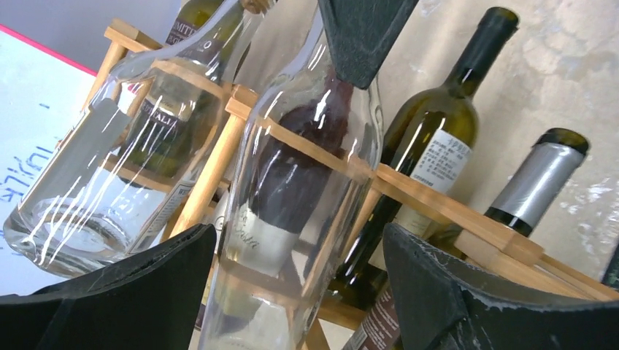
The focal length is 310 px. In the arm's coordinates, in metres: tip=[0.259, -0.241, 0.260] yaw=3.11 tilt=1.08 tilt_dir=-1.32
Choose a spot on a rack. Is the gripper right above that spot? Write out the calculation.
Rack: pixel (499, 251)
Going straight down, the gripper lands at: (297, 230)
Gap right in the image: about 0.082 m
Gap up in the image: about -0.007 m
Image right, in the arm's axes = (cos(yaw), sin(yaw)) = (cos(3.11), sin(3.11)) = (-1.000, 0.032)
Image up, in the arm's axes = (-sin(yaw), cos(yaw)) = (-0.032, -1.000)
Move = gap right * image right + gap up * image up = 0.082 * (-1.000, 0.032) + (-0.007) * (-0.032, -1.000) = (-0.082, 0.010) m
Target = tip + move = (0.259, -0.241) + (-0.082, 0.010) = (0.177, -0.231) m
Length of the move = sqrt((-0.082)^2 + 0.010^2) = 0.083 m
Lined up (within 0.02 m)? 0.083 >= 0.02, so no
